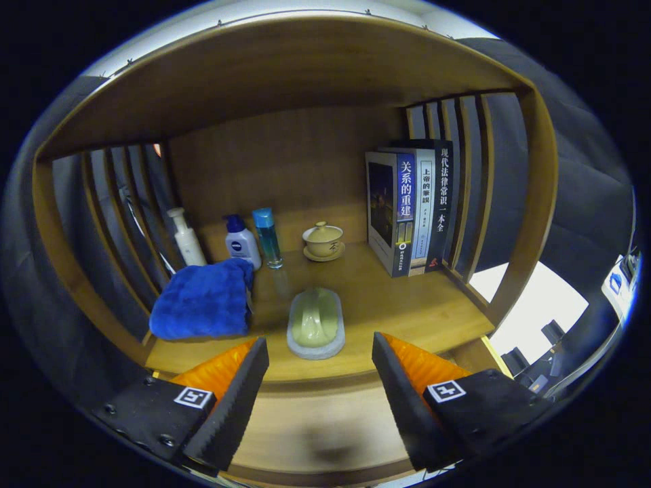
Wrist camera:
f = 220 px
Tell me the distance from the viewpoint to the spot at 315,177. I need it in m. 0.436 m
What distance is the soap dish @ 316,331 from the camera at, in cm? 22.8 cm
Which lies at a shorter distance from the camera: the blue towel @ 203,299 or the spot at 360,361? the spot at 360,361
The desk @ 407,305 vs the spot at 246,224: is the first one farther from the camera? no
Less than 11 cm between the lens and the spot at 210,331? no
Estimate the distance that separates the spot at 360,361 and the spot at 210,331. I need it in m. 0.196 m
